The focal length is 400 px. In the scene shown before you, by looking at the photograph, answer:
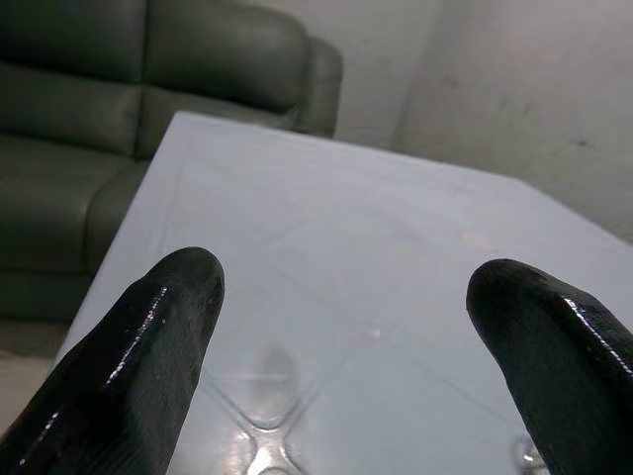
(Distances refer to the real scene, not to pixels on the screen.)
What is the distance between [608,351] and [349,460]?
0.482 ft

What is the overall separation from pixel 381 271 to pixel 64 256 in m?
0.827

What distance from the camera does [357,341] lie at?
0.258 meters

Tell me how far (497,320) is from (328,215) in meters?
0.358

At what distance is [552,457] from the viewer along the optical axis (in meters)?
0.072

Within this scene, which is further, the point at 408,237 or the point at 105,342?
the point at 408,237

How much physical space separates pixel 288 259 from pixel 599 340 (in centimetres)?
27.6

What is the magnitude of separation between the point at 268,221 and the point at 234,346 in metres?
0.182

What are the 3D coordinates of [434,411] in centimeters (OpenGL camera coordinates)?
(6.2, -9.7, -22.1)

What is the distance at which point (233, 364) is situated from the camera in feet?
0.697

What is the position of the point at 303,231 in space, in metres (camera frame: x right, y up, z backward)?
(-0.018, 0.004, -0.389)

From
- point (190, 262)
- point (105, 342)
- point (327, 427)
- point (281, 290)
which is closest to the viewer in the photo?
point (105, 342)

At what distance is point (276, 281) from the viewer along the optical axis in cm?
29.7

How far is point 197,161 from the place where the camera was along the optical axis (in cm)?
49.1

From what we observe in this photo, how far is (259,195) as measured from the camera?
1.454 feet

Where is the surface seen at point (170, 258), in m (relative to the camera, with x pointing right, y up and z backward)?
(-0.034, -0.005, -0.090)

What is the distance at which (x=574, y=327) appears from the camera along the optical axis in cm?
6.8

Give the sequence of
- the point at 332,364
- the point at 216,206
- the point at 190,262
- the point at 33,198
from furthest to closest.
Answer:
the point at 33,198
the point at 216,206
the point at 332,364
the point at 190,262

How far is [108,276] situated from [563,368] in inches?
9.95

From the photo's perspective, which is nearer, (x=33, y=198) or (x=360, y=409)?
(x=360, y=409)

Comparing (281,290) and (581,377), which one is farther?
(281,290)

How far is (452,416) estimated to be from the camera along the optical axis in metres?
0.221

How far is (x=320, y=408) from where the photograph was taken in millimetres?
202
